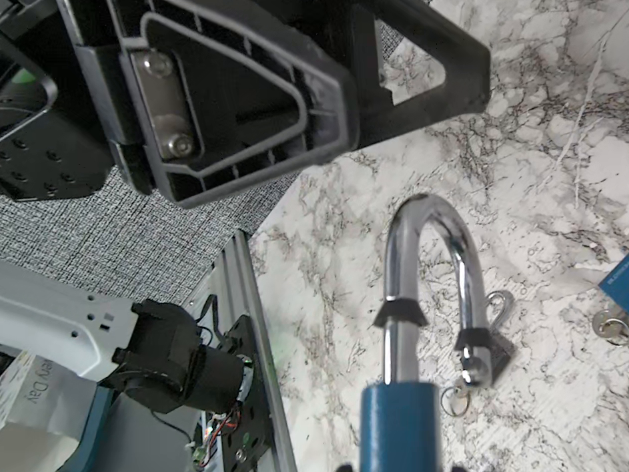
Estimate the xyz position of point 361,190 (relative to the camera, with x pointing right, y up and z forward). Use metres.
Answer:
(0.062, 0.054, 0.561)

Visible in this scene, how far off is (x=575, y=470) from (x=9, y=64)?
364 mm

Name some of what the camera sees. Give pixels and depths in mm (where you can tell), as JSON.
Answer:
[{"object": "blue padlock", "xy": [397, 442], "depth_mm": 79}, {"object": "shackle", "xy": [427, 241]}]

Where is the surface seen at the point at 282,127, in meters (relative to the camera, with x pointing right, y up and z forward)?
(-0.009, 0.034, 0.154)

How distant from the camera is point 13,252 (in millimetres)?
780

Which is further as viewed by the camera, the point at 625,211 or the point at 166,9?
the point at 625,211

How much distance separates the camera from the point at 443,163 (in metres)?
0.454

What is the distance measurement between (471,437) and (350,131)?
26.2 centimetres

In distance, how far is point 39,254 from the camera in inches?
31.08

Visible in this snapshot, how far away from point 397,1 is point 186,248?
0.741 m

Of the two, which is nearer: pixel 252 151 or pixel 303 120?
pixel 303 120

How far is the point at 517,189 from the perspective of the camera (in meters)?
0.358

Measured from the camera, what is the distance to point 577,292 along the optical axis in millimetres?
274

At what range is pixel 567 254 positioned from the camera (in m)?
0.293

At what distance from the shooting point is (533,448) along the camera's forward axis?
25.5 centimetres

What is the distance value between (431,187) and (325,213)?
188 millimetres

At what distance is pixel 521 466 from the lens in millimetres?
257
